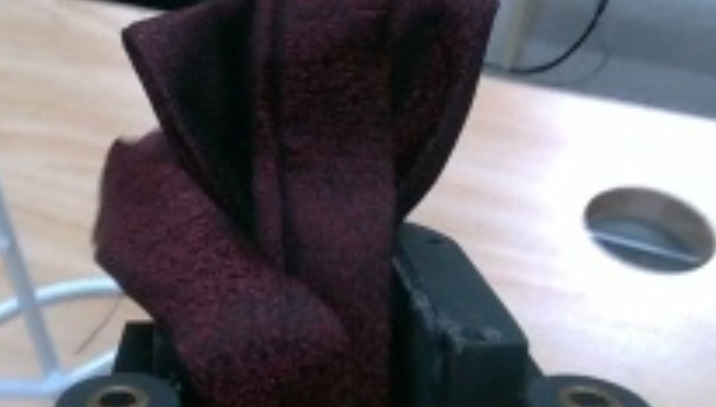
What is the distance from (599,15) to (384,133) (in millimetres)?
1666

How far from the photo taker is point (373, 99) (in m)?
0.085

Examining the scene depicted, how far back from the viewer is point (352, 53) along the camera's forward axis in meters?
0.084

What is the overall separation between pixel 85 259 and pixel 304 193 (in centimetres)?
23.1

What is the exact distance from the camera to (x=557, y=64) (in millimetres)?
1517

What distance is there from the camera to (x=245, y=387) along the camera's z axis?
0.075m

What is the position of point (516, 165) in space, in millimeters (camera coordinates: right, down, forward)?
(67, -16, 344)

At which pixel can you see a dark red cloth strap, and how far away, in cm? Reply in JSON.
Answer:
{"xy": [297, 179], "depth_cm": 8.4}

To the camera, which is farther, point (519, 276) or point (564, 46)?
point (564, 46)

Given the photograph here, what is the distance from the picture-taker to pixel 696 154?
35.4 centimetres

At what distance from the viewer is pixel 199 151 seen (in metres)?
0.088

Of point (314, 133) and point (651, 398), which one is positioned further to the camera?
point (651, 398)

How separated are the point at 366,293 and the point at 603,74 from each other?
151.0cm

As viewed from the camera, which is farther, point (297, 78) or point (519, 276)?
point (519, 276)

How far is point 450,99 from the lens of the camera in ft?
0.302

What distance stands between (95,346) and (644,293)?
0.660 ft

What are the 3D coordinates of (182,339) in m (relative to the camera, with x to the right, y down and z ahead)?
(-0.019, 0.014, 0.078)

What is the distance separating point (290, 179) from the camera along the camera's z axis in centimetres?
8.4
